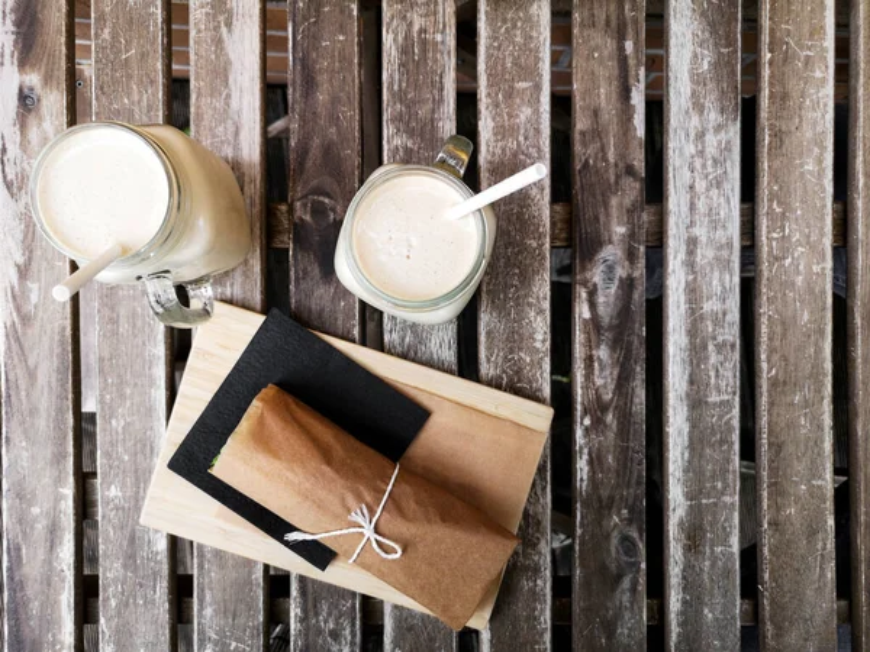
**Would you mind estimating how wide the light wood tray is?**
6.2 inches

**Measure the width of the glass mason jar mug at pixel (144, 209) from the image.**
3.5 inches

**Looking at this picture, how long is the brown kraft paper package?**
7.0 inches

**Tell me if the brown kraft paper package is wider than 1 inch.**
yes

